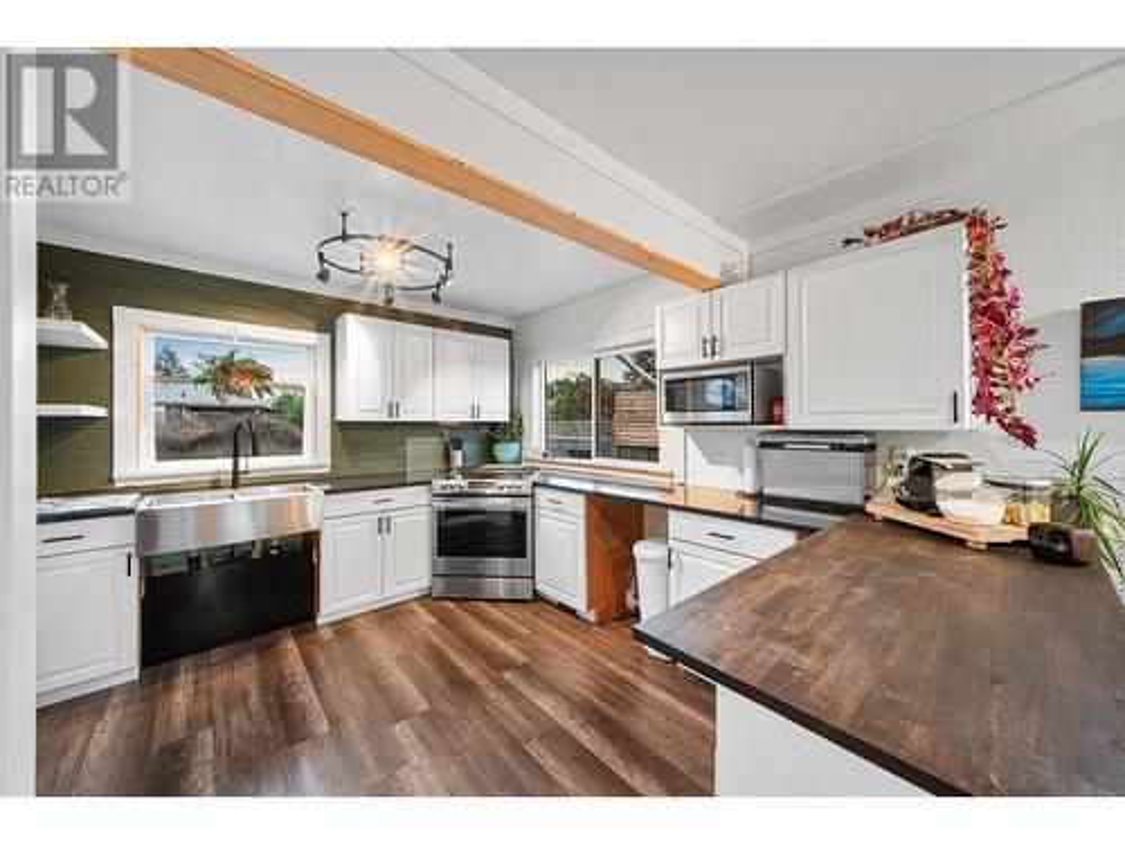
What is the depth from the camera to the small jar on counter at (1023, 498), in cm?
143.6
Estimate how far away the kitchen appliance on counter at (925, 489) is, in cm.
164.6
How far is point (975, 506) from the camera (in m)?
1.447
